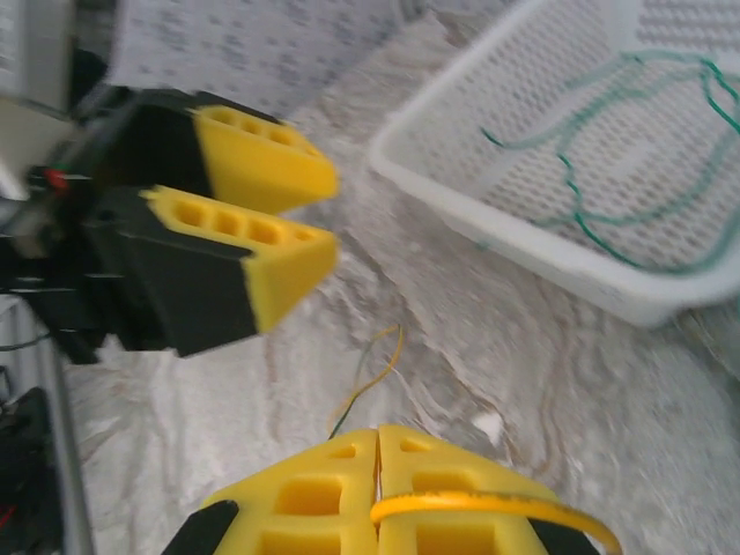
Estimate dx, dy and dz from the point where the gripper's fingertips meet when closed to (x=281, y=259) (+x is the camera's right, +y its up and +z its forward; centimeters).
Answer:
(-2.9, 4.1, 4.9)

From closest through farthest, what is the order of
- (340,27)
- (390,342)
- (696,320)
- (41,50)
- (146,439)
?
(41,50) < (696,320) < (390,342) < (146,439) < (340,27)

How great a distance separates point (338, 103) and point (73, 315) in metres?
0.56

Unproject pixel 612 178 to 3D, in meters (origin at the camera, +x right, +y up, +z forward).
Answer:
(0.201, 0.083, 0.374)

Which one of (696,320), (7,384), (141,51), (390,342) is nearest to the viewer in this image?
(696,320)

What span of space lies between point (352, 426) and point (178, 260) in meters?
0.24

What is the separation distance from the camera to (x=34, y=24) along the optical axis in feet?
0.37

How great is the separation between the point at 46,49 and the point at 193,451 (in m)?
0.34

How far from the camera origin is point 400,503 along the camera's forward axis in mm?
63

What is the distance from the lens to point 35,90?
12.1cm

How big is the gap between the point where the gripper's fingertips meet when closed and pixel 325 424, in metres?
0.27

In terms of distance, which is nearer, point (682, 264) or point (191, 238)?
point (191, 238)

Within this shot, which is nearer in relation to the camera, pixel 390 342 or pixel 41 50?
pixel 41 50

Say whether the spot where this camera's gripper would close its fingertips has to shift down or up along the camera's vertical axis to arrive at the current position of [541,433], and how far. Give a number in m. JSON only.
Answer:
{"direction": "down", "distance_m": 0.063}

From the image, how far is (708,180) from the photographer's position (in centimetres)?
33.9

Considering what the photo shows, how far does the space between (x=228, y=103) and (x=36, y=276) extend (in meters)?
0.10

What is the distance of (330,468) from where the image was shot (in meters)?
0.07

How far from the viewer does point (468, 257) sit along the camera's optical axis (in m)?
0.39

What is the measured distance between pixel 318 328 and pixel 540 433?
0.20 metres

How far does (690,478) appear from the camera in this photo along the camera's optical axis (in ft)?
0.80

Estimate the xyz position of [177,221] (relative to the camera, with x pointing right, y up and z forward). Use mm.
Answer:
(-59, 17, 136)

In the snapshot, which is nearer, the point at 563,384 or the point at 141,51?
the point at 563,384

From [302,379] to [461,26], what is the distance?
21.60 inches

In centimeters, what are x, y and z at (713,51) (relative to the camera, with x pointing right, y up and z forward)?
(31.1, 20.6, 40.7)

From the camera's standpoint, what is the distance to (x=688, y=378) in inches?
10.75

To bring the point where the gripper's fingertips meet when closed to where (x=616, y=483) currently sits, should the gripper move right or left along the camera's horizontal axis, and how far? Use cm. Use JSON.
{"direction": "right", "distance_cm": 13.9}

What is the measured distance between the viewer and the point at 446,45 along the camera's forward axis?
2.036 feet
